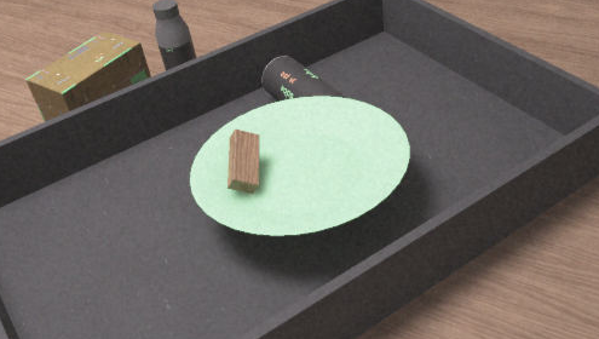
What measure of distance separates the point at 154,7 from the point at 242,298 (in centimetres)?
40.1

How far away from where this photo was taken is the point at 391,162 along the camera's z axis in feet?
2.257

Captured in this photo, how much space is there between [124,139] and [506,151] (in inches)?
17.44

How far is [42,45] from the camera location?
1.087 m

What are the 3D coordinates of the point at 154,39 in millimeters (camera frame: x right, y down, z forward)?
(-216, -194, 1060)

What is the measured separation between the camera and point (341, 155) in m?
0.728

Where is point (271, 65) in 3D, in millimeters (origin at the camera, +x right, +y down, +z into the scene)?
(-34, -127, 862)

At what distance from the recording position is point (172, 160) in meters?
0.826

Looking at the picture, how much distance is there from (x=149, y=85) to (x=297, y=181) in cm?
23.5

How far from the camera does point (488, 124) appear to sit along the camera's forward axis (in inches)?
31.55

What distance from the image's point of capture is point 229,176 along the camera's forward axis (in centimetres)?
69.6

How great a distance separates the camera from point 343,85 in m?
0.899

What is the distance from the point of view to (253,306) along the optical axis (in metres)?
0.645
